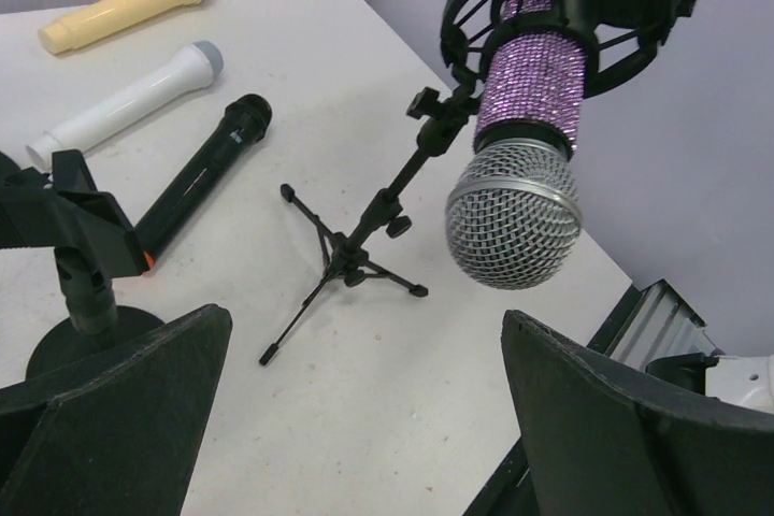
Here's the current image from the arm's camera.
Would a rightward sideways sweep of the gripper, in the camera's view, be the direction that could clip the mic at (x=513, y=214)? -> yes
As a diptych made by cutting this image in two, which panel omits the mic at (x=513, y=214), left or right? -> left
